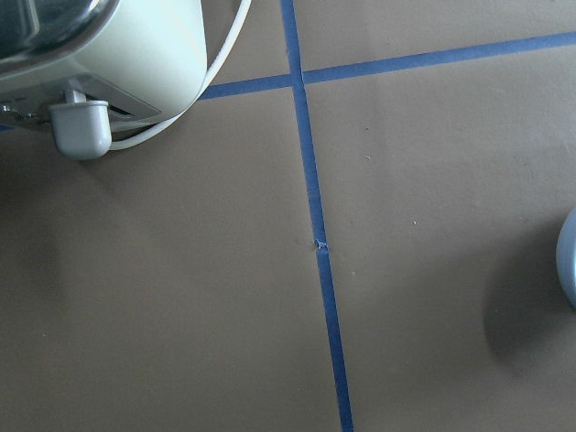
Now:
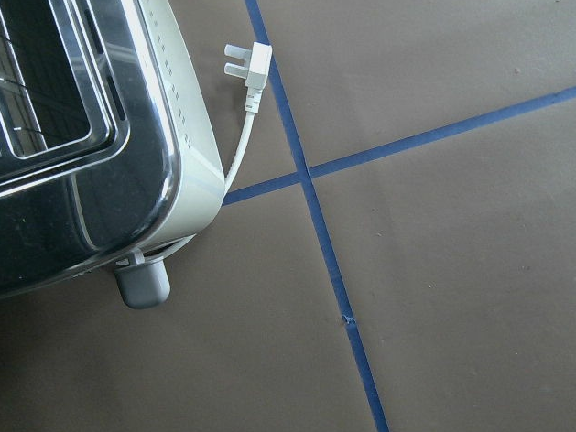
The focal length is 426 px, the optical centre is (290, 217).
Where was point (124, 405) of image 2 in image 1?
[69, 298]
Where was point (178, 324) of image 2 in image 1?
[136, 221]
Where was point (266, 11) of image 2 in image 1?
out of view
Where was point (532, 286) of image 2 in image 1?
[526, 241]
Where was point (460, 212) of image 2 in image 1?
[462, 147]
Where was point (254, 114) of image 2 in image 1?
out of view
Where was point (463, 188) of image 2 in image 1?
[470, 120]
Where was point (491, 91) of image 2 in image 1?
[520, 16]
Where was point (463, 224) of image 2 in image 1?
[463, 161]
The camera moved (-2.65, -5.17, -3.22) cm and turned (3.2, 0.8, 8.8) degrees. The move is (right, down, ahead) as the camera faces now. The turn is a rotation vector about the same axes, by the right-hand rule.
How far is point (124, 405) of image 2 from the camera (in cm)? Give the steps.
Match in image 1: (69, 298)
Lens distortion: small
Corrected for the turn = (69, 298) rotated by (-3.2, -0.8, -8.8) degrees = (75, 358)
Shift in x = 75 - 124 = -49 px
Pixels from centre = 75 - 290 = -215 px
Depth = (focal length × move right - pixels from centre × move ahead) / shift = (426 × (-2.65) - (-215) × (-3.22)) / (-49) = (-1128.9 - 692.3) / (-49) = -1821.2 / (-49) = 37.2 cm
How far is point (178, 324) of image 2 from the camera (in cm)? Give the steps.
Match in image 1: (136, 221)
Lens distortion: small
Corrected for the turn = (136, 221) rotated by (-3.2, -0.8, -8.8) degrees = (133, 269)
Shift in y = 269 - 324 = -55 px
Pixels from centre = 269 - 217 = 52 px
Depth = (focal length × move down - pixels from centre × move ahead) / shift = (426 × (-5.17) - 52 × (-3.22)) / (-55) = (-2202.42 - (-167.44)) / (-55) = -2034.98 / (-55) = 37.0 cm
